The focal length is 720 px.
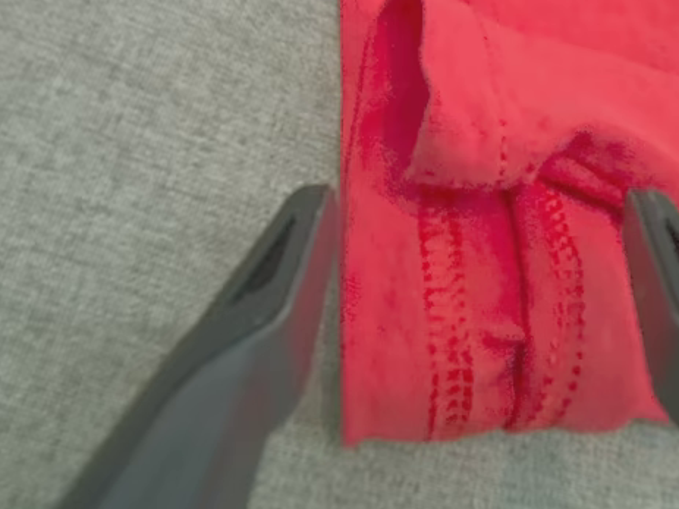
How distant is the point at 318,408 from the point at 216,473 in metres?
0.042

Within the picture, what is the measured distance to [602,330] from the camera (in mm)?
113

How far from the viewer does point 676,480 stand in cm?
12.7

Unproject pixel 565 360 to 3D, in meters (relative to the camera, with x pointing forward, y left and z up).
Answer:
(0.113, -0.037, -0.017)

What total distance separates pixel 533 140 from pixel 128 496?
0.074m

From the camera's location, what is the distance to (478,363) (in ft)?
0.375

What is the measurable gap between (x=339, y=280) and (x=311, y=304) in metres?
0.025

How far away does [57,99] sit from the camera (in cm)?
11.6

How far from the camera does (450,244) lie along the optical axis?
11.8 cm

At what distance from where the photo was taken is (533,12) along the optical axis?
141 mm

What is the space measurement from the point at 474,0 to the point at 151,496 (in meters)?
0.108

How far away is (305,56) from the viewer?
0.128m

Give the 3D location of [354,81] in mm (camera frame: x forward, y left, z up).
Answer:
(128, -3, 32)

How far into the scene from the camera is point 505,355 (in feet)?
0.381

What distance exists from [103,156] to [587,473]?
3.77 inches

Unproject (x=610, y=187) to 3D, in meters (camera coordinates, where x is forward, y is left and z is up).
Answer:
(0.119, -0.048, 0.012)

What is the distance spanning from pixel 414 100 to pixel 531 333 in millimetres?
44

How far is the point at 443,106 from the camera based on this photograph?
0.105 metres
